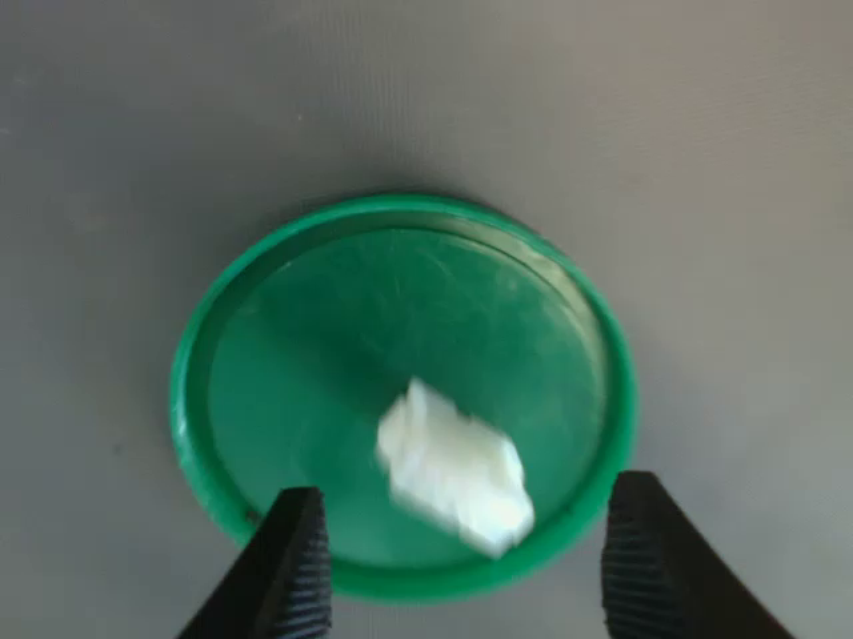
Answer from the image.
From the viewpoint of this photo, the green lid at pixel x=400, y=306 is 15 centimeters away.
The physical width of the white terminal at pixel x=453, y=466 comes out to 2 centimeters.
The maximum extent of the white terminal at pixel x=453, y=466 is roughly 4 centimeters.
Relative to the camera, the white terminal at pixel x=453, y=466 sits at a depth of 15 centimeters.
